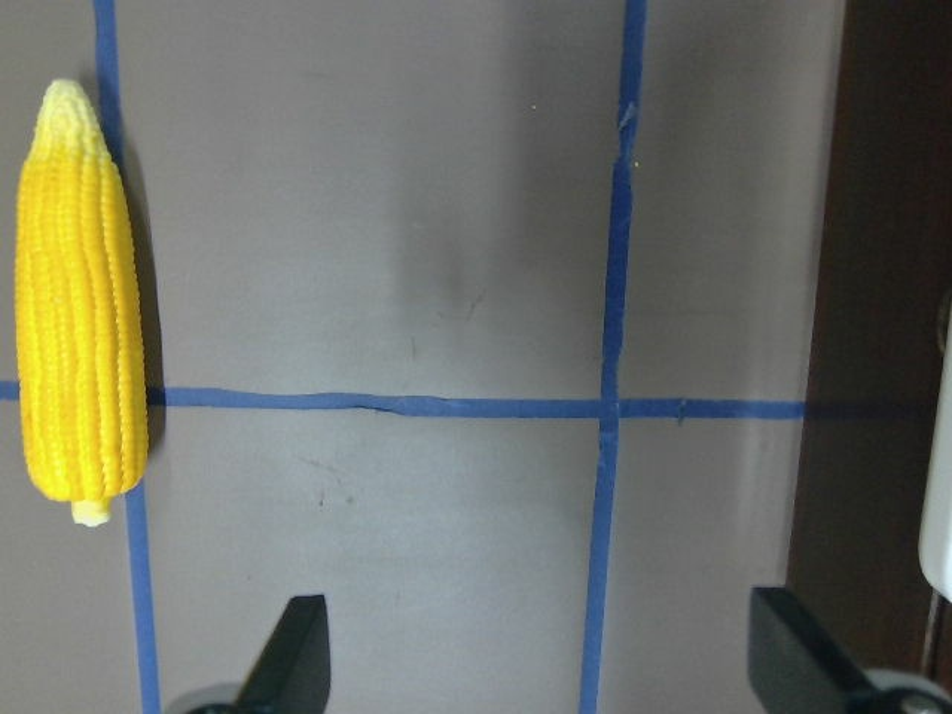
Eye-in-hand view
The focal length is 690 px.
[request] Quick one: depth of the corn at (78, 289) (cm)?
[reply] 29.7cm, roughly.
